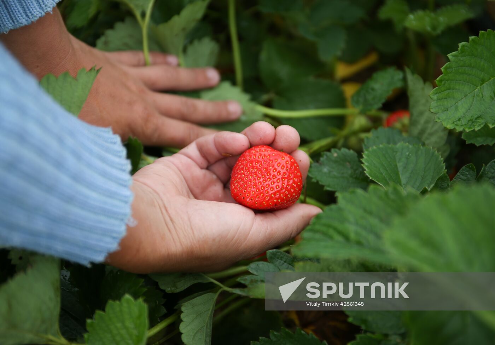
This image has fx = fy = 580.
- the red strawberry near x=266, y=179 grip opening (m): 0.04
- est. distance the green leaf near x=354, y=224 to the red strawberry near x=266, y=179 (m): 0.09
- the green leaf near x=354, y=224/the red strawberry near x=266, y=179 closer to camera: green leaf
